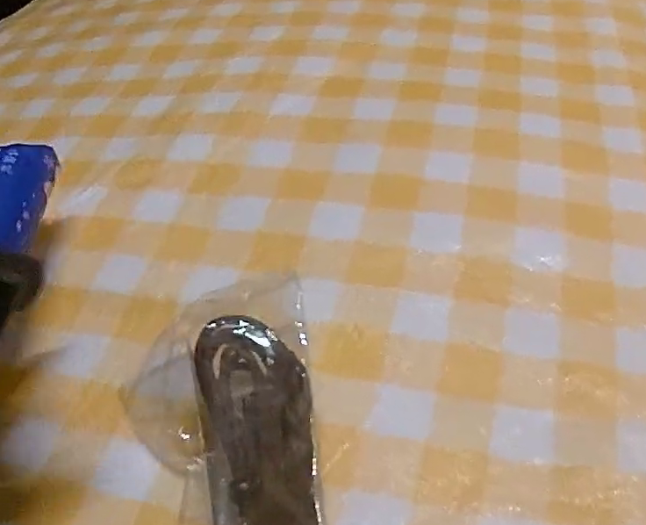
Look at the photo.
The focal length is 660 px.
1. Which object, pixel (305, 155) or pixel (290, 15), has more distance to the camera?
Of pixel (305, 155) and pixel (290, 15), the one farther from the camera is pixel (290, 15).
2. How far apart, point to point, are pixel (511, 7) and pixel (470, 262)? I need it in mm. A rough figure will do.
The Euclidean distance from pixel (511, 7) to pixel (470, 262) measures 224 mm.
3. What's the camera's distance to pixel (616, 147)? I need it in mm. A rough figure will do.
Looking through the camera, pixel (616, 147) is about 272 mm away.
